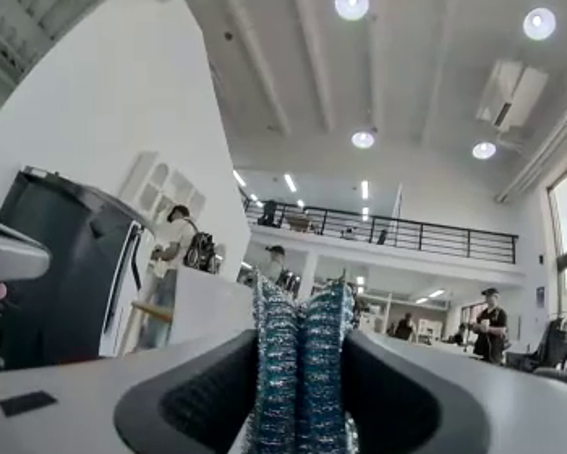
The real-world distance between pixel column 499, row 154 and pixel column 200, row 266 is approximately 7.136 metres.
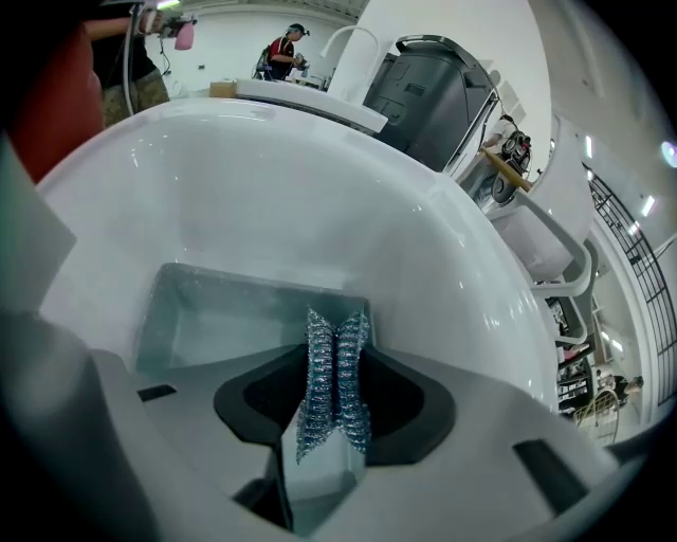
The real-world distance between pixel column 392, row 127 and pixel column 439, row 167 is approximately 0.347 metres.
